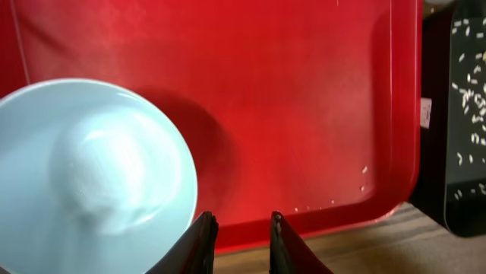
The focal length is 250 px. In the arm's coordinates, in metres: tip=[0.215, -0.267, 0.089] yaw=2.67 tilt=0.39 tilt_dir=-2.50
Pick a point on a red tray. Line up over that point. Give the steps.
Red tray: at (281, 78)
Going straight down, the gripper lands at: (219, 168)
Gap right in the picture ≈ 0.047 m
Gap up in the picture ≈ 0.069 m
Picture right, in the arm's axes = (cos(yaw), sin(yaw)) = (cos(2.67), sin(2.67)) = (-0.891, 0.454)
Picture up, in the arm's axes = (-sin(yaw), cos(yaw)) = (-0.454, -0.891)
Move = gap right × picture right + gap up × picture up = 0.047 × (-0.891, 0.454) + 0.069 × (-0.454, -0.891) = (-0.073, -0.040) m
New position = tip + move = (0.215, -0.267) + (-0.073, -0.040) = (0.142, -0.307) m
Length of the move = √((-0.073)² + (-0.040)²) = 0.083 m
Already lined up (within 0.02 m)? 0.083 ≥ 0.02, so no
